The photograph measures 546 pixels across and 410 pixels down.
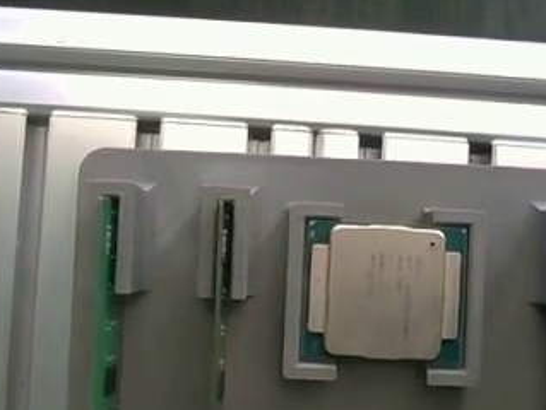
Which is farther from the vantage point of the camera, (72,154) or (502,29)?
(502,29)

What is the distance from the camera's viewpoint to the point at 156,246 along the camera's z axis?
9.10 inches

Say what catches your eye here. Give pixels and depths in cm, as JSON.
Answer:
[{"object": "square silver processor", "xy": [387, 292], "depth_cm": 22.0}]

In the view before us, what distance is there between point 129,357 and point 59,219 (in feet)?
0.179

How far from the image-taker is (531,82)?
252mm

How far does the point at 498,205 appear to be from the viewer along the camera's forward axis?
0.239 meters

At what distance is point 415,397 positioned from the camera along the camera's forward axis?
0.230 meters

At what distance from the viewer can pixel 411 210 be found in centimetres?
23.7

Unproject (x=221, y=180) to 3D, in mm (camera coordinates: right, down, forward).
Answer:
(-18, -8, 235)

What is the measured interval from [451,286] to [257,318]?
0.214ft

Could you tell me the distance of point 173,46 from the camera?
0.245 m

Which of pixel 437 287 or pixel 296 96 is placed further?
pixel 296 96

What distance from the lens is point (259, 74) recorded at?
0.251 m

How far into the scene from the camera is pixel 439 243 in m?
0.223

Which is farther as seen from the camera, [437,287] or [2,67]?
[2,67]

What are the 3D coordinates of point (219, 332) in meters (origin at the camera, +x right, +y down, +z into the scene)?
(-0.017, 0.040, 0.211)

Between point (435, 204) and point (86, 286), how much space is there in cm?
12.5

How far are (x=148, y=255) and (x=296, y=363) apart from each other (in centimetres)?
6.2
